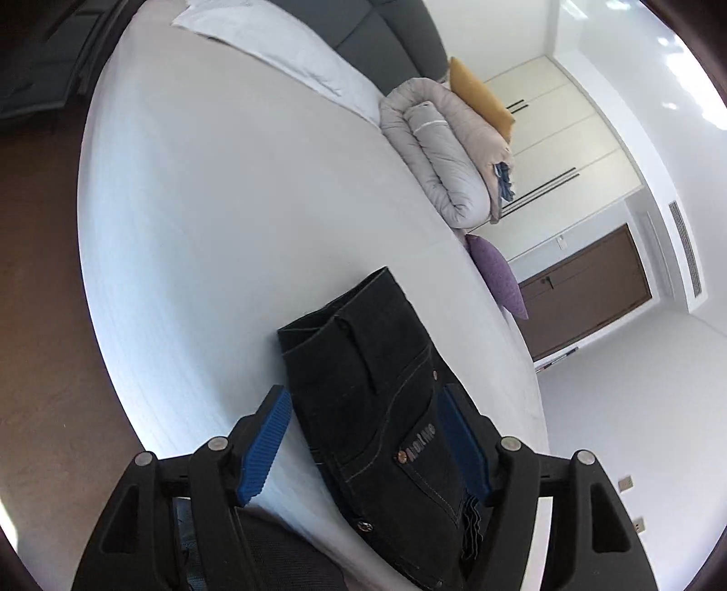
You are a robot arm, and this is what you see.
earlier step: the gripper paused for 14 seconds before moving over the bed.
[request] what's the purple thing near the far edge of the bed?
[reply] a cushion
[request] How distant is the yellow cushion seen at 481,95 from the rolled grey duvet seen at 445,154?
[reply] 0.359 m
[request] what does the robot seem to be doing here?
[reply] it looks like it's handling or folding a dark piece of clothing on the bed.
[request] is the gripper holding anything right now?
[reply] no, its jaws are open and not gripping anything.
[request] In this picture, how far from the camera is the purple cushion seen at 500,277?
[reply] 1.154 m
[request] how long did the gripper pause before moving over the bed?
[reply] it paused for 14 seconds.
